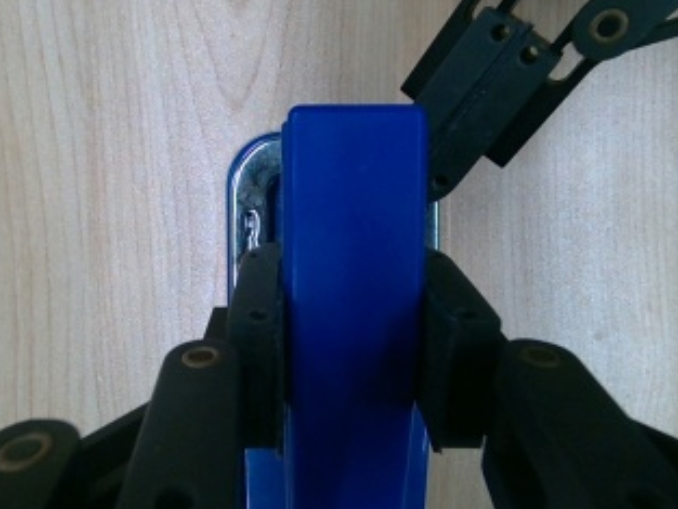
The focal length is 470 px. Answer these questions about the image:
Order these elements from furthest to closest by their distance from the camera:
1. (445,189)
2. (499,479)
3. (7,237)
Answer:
(7,237) > (445,189) > (499,479)

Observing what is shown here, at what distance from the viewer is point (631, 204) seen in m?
0.143

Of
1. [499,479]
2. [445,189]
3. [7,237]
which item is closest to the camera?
[499,479]

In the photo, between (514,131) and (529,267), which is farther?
(529,267)

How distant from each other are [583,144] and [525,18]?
0.039 meters

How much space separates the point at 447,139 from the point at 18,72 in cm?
12.2

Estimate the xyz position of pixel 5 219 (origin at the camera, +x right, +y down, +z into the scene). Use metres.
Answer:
(-0.097, -0.010, 0.128)

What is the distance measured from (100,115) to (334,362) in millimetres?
105

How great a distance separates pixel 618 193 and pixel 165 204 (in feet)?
0.427

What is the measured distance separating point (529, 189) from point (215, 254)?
0.092m

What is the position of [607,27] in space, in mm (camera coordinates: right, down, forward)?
(43, -37, 80)

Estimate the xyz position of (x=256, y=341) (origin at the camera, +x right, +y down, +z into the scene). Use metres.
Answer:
(-0.011, 0.012, 0.063)

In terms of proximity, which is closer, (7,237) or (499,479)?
(499,479)

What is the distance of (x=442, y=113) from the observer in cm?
8.8

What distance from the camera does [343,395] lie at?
0.238ft

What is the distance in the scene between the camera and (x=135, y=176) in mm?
131

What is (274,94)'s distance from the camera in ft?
0.436

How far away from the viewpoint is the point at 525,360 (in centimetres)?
6.6

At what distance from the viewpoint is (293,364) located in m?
0.071

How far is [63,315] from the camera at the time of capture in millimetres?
130

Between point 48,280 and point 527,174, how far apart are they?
5.59 inches

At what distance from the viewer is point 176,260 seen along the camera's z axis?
13.2cm

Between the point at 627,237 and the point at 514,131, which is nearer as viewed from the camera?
the point at 514,131
